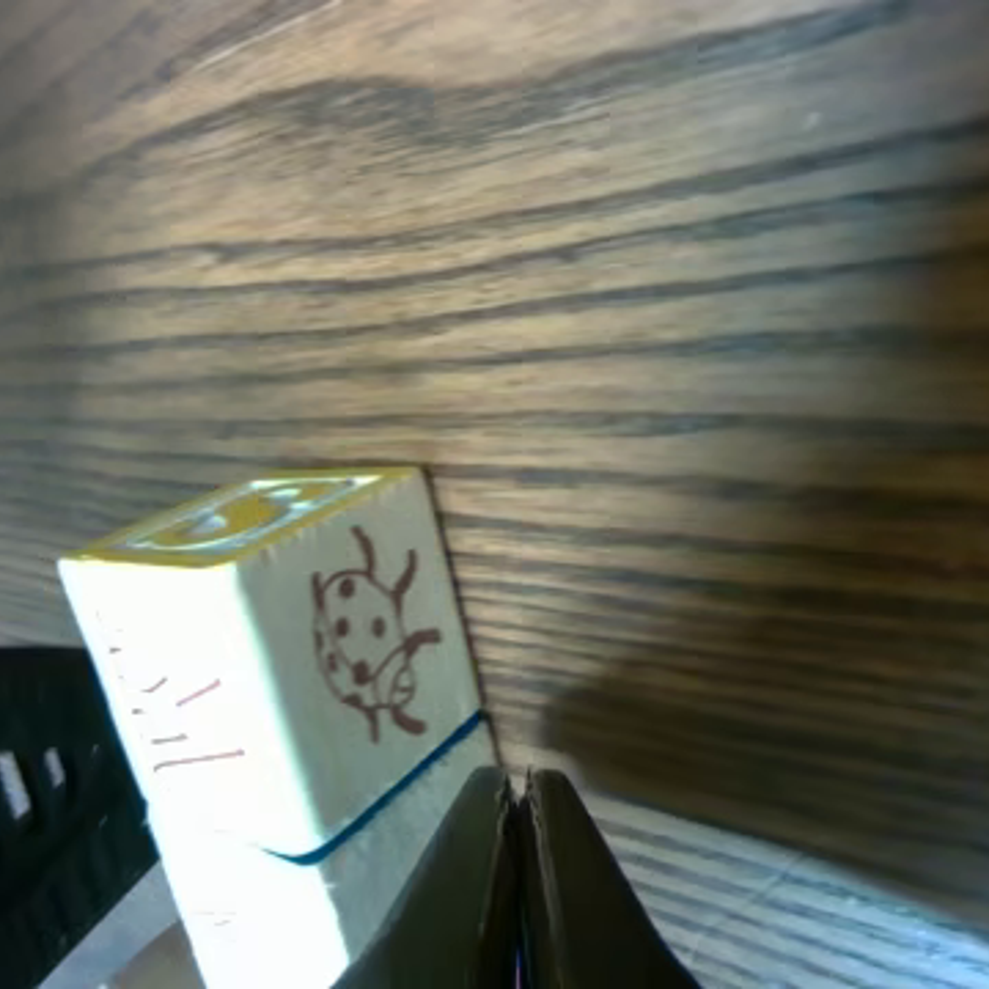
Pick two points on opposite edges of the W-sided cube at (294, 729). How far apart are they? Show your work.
Real size ≈ 3.8 cm
Opposite edges: (141, 784), (470, 667)
Size in pixels = √((470 − 141)² + (784 − 667)²) = 349 px
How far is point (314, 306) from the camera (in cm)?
10.2
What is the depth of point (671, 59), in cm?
7.0
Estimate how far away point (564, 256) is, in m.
0.081
